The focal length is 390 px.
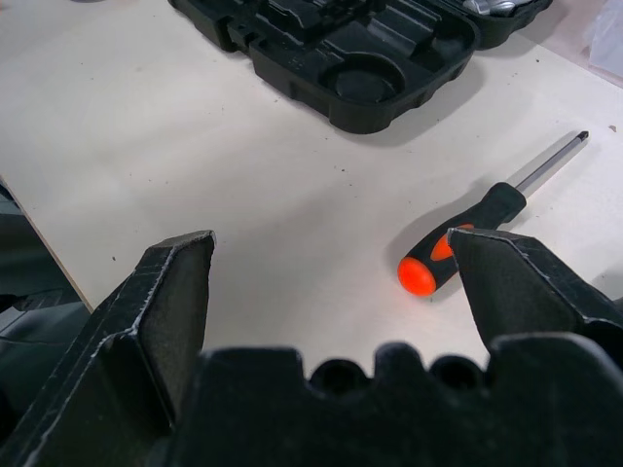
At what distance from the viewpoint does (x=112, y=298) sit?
65mm

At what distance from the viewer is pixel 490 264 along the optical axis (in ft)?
0.275

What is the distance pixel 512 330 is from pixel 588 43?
0.361 meters

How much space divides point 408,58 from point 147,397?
10.88 inches

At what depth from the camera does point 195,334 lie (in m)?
0.080

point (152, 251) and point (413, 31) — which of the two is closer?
point (152, 251)

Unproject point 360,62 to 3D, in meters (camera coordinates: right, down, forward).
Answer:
(0.038, -0.119, 0.269)

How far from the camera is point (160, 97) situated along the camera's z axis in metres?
0.265

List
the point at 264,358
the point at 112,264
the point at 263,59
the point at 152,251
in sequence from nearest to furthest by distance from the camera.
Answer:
the point at 264,358 → the point at 152,251 → the point at 112,264 → the point at 263,59

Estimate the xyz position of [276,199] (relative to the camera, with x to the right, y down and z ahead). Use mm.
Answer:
(-18, -19, 226)

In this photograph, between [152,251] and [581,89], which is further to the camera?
[581,89]

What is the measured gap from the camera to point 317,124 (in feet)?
0.856

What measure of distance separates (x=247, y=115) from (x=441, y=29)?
16.5cm

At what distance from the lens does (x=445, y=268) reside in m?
0.194

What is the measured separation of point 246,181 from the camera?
23.1cm

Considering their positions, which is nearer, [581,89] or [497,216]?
[497,216]

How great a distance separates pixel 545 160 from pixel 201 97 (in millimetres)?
238

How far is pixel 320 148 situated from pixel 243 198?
0.063 m

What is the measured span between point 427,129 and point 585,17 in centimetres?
21.7

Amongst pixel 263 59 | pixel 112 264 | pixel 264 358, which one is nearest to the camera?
pixel 264 358

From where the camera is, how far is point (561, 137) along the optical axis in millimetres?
267

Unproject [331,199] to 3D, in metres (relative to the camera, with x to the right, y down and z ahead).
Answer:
(0.015, -0.019, 0.229)

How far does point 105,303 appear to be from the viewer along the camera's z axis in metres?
0.064
